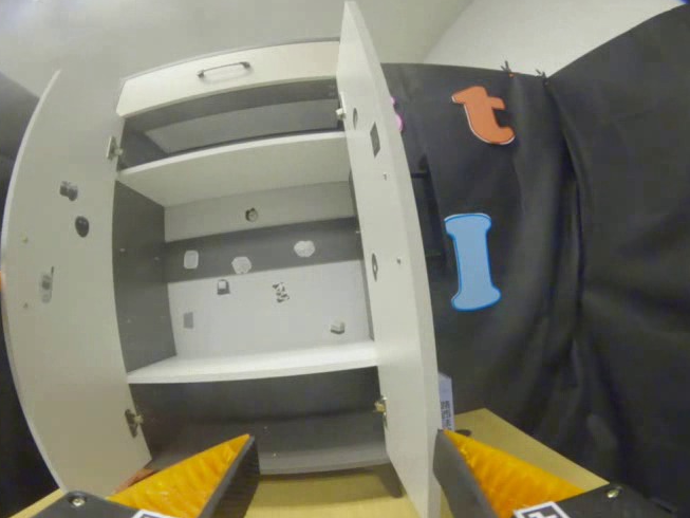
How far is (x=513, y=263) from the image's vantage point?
0.929 metres

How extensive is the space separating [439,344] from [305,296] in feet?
1.386

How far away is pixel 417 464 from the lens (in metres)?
0.311

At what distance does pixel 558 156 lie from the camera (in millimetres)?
912

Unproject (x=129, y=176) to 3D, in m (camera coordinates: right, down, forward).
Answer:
(-0.435, -0.208, 0.576)

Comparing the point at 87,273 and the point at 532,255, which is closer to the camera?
the point at 87,273

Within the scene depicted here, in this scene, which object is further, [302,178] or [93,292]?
[302,178]

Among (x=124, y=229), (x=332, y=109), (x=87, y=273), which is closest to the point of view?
(x=87, y=273)

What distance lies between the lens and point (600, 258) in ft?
2.716

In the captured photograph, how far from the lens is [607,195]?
0.791m

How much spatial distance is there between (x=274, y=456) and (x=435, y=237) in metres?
0.755

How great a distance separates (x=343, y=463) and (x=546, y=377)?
30.70 inches

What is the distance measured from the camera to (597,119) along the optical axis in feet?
2.554

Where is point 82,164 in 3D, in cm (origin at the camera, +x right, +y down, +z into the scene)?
(-49.0, -22.5, 47.8)

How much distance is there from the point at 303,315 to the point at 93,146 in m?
0.663

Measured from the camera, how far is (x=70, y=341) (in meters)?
0.402

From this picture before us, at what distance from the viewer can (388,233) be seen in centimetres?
36.9

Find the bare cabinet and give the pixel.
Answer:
[255, 365]
